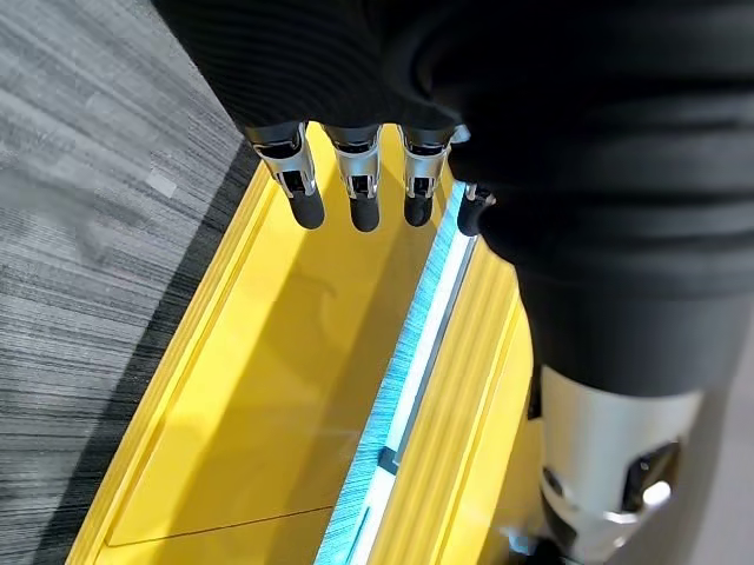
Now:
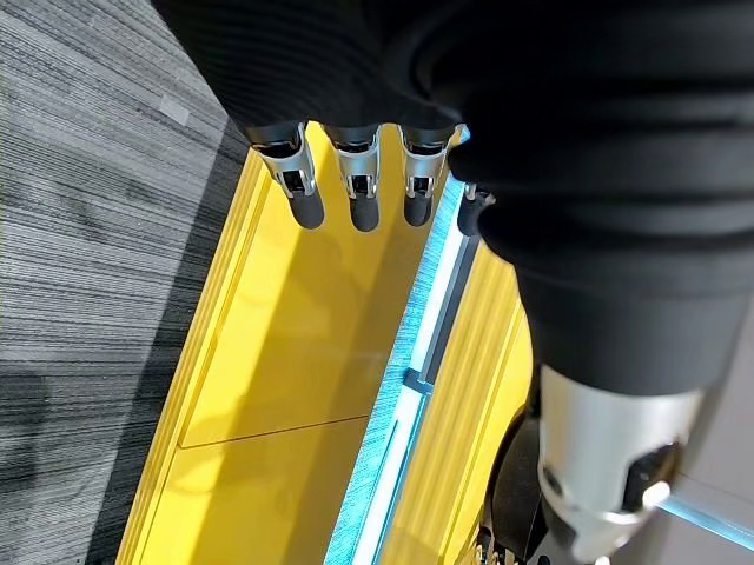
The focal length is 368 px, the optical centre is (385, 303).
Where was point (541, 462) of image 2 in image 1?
on the gripper
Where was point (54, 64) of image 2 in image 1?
[44, 137]
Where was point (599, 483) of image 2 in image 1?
on the gripper
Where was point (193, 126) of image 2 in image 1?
[179, 198]
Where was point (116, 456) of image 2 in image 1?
[39, 544]
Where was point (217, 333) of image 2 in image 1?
[167, 413]
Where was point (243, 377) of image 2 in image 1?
[191, 462]
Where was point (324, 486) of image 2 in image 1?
out of view
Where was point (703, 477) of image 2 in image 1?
out of view
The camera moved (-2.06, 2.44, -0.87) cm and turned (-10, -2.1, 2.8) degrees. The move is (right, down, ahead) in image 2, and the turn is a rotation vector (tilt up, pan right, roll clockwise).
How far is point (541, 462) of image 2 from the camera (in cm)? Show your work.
Match in image 1: it moves with the camera, so can't triangulate
Depth ≈ 8.6 cm
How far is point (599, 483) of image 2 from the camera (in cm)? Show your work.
Match in image 1: it moves with the camera, so can't triangulate
Depth ≈ 7.7 cm
